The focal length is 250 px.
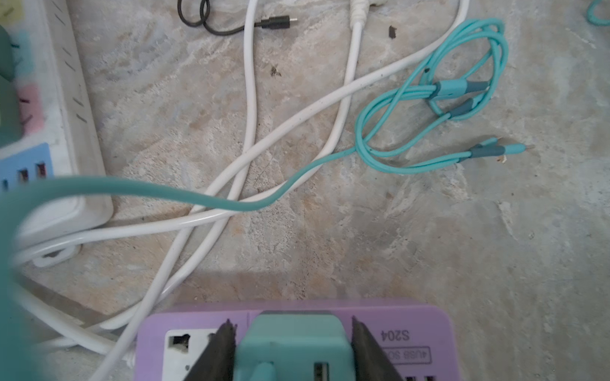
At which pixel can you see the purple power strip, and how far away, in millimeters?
[412,326], 130 millimeters

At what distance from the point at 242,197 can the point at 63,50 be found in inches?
6.41

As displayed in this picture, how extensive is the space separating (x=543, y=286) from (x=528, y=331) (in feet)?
0.096

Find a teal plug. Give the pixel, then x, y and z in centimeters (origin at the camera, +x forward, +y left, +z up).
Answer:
(292,344), at (8.0, 0.4, -4.7)

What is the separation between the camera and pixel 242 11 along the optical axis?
211mm

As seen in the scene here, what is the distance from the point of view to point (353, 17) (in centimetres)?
19.8

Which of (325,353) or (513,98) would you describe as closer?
(325,353)

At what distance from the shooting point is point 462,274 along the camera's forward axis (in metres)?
0.167

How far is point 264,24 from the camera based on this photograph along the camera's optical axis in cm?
20.0

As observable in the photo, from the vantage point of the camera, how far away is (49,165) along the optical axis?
0.140 metres

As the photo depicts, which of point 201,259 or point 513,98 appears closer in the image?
point 201,259

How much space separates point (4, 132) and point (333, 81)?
207 millimetres

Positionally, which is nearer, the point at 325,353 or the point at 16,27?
the point at 325,353

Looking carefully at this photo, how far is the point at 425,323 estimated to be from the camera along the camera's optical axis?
130mm

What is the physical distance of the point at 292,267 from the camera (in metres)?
0.162

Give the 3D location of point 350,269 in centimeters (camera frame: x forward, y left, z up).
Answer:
(16.4, -2.9, -4.8)

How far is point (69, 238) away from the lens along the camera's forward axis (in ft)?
0.481

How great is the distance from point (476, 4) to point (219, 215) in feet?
0.870

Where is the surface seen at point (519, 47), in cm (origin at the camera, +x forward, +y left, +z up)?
(21.4, -17.1, 10.8)
